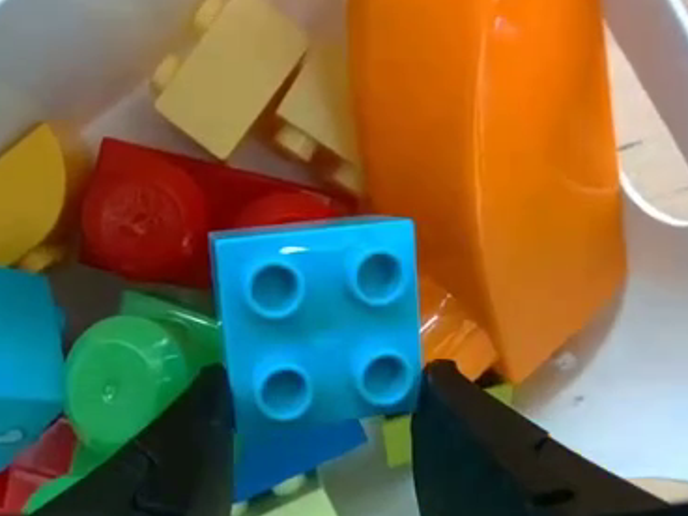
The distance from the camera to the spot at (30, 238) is 12.4 centimeters.
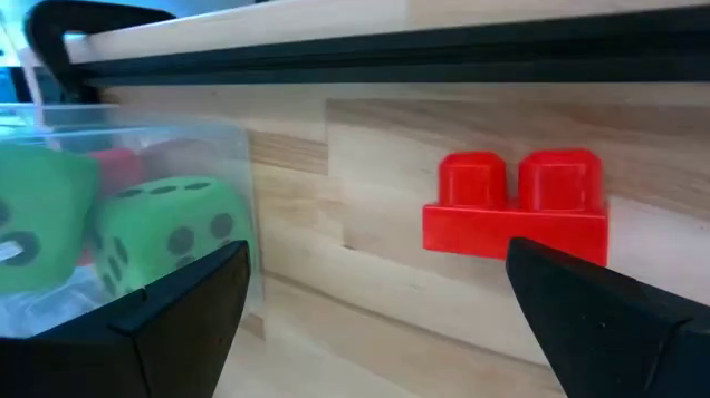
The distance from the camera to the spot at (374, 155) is 19.1 centimeters.
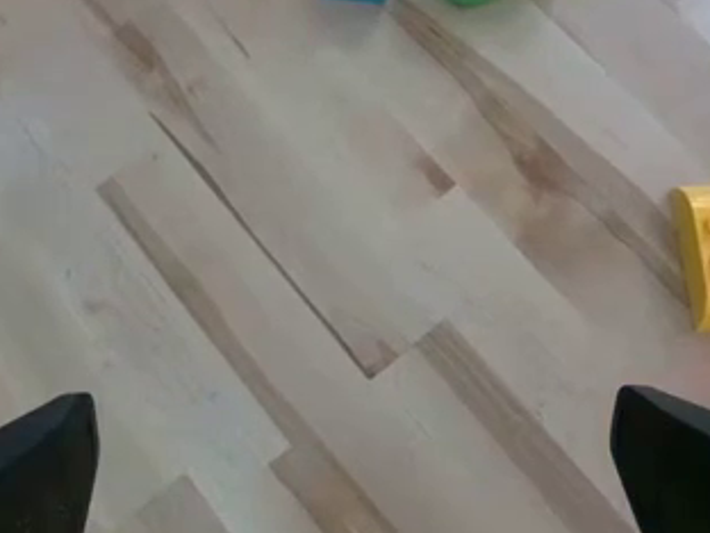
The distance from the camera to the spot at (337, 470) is 31.2 centimeters.
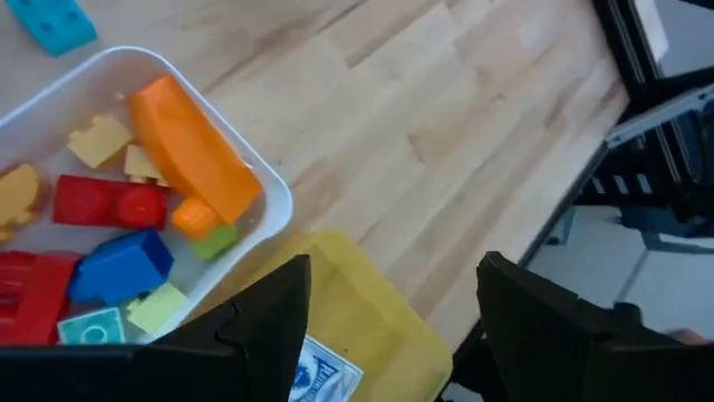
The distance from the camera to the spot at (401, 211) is 38.0 centimeters.
